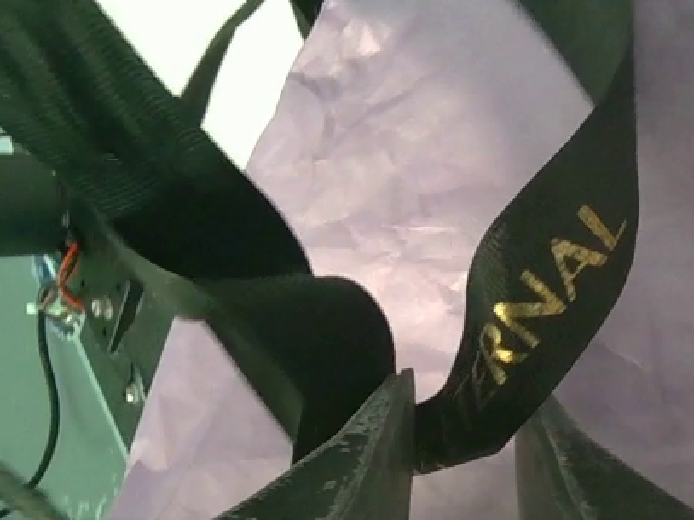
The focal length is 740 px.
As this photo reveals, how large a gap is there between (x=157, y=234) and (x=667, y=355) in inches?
3.89

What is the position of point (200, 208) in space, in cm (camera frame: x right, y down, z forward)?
(-2.4, -0.9, 13.3)

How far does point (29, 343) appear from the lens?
24.17 inches

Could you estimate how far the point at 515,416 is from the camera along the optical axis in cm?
12.4

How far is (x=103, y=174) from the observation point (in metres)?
0.125

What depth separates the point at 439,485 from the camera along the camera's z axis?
0.178 m

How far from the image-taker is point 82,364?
526 millimetres

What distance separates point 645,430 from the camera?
0.140 metres

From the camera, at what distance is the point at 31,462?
0.648m

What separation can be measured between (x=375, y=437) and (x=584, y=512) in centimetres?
3.6

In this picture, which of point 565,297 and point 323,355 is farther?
point 323,355

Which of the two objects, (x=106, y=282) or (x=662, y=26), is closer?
(x=662, y=26)

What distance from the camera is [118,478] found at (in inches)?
19.46

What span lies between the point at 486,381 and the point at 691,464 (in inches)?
1.88

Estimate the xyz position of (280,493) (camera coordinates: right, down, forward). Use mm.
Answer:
(-8, 28, 88)

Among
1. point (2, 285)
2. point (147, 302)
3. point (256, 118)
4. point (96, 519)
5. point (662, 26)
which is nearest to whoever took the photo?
point (662, 26)

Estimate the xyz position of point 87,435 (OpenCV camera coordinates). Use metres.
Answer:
(-0.174, 0.121, 0.532)

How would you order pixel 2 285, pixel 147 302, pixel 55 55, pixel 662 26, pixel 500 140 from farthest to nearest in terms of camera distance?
pixel 2 285 → pixel 147 302 → pixel 500 140 → pixel 662 26 → pixel 55 55

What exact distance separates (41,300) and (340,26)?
392mm

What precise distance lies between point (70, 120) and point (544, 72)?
0.103 meters

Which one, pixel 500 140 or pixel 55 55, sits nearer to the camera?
pixel 55 55

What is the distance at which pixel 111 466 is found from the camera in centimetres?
50.0

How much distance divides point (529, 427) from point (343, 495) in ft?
0.136
